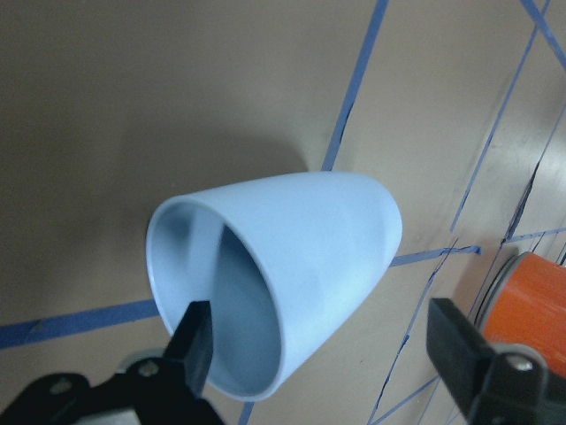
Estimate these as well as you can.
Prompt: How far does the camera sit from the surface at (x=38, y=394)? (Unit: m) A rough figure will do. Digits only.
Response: 0.09

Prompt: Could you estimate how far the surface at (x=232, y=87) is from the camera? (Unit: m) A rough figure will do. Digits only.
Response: 0.17

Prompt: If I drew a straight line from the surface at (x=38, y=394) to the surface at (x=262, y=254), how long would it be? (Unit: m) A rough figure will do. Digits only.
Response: 0.07

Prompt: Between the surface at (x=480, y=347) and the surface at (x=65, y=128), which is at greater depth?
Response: surface at (x=65, y=128)

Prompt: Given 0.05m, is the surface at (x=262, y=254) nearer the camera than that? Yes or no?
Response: No.

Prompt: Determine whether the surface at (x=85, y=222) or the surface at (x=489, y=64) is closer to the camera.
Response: surface at (x=85, y=222)

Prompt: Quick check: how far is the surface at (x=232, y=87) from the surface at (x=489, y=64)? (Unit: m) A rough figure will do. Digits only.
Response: 0.26

